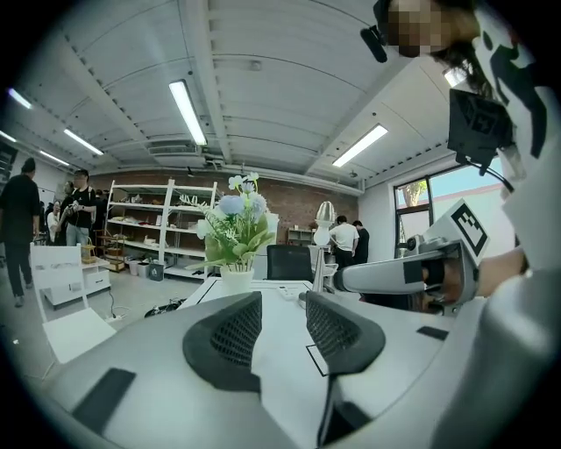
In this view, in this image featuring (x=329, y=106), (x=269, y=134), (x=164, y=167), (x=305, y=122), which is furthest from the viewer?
(x=164, y=167)

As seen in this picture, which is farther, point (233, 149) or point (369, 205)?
point (369, 205)

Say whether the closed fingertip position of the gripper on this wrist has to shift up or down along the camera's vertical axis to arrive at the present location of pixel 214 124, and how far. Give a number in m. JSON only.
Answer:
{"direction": "up", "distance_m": 1.613}

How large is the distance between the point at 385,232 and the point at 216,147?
441.3 centimetres

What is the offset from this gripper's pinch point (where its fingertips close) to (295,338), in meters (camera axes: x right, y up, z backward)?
(0.030, -0.247, -0.181)

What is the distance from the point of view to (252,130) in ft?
6.554

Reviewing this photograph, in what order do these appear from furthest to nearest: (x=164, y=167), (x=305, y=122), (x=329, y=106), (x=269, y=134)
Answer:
(x=164, y=167) > (x=269, y=134) > (x=305, y=122) > (x=329, y=106)

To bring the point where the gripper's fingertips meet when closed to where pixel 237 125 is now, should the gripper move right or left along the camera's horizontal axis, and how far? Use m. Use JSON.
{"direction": "left", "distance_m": 0.759}

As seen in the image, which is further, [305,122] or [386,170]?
[386,170]

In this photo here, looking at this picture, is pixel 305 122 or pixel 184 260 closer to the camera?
pixel 305 122

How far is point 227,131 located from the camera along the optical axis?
200.4cm

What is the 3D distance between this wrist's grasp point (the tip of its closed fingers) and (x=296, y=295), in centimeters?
49.9

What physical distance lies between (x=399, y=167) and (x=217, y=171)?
4.162m

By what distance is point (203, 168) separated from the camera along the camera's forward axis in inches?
108.82

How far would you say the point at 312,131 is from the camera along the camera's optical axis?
75.06 inches

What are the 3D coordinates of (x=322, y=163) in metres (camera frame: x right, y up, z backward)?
(0.940, 1.466, -2.845)

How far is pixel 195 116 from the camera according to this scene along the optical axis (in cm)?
122.3

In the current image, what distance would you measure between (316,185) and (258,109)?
2.218 metres

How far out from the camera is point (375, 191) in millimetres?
3048

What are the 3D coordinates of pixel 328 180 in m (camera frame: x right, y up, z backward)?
(1.323, 1.316, -3.542)

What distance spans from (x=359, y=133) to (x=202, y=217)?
3500 millimetres

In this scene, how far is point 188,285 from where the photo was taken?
1.996 meters

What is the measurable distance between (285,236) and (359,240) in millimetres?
1727

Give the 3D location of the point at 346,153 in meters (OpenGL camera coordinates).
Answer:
(1.056, 1.196, -1.869)

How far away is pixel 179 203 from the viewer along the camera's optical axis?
258.7 centimetres

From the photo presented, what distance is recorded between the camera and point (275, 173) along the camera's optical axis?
9.151 feet

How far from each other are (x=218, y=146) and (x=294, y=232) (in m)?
2.632
